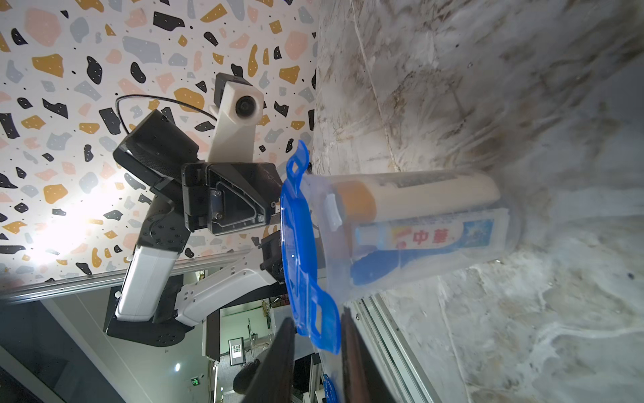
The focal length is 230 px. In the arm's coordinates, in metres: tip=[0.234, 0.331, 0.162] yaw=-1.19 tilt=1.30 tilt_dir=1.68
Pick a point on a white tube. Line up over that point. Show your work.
White tube: at (435, 237)
Spot straight below the gripper: (321, 328)
Offset right in the image ~ -0.031 m (measured in the arm's xy plane; from this camera angle, the point appears right of the landing spot)
Offset up in the image ~ 0.018 m
Image right, in the arm's axes = (cos(yaw), sin(yaw)) = (cos(-1.19), sin(-1.19)) = (0.372, -0.928)
Image up, in the arm's axes = (-sin(yaw), cos(yaw)) = (0.928, 0.372)
Move = offset right * image right + offset up * image up = -0.031 * (0.372, -0.928) + 0.018 * (0.928, 0.372) = (0.005, 0.035) m
Target = tip + move = (0.234, 0.331) + (0.005, 0.035) = (0.239, 0.366) m
Distance to move = sqrt(0.005**2 + 0.035**2) = 0.035 m
Lined up already (within 0.02 m)? 0.035 >= 0.02, so no
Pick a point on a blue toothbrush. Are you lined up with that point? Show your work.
Blue toothbrush: at (376, 269)
Spot straight below the gripper: (321, 328)
Offset right in the image ~ -0.027 m (measured in the arm's xy plane; from this camera angle, the point appears right of the landing spot)
Offset up in the image ~ 0.006 m
Image right, in the arm's axes = (cos(yaw), sin(yaw)) = (cos(-1.19), sin(-1.19)) = (0.372, -0.928)
Image up, in the arm's axes = (-sin(yaw), cos(yaw)) = (0.928, 0.372)
Move = offset right * image right + offset up * image up = -0.027 * (0.372, -0.928) + 0.006 * (0.928, 0.372) = (-0.004, 0.027) m
Target = tip + move = (0.234, 0.331) + (-0.004, 0.027) = (0.230, 0.358) m
Distance to move = sqrt((-0.004)**2 + 0.027**2) = 0.027 m
Lined up (within 0.02 m)? 0.027 >= 0.02, so no
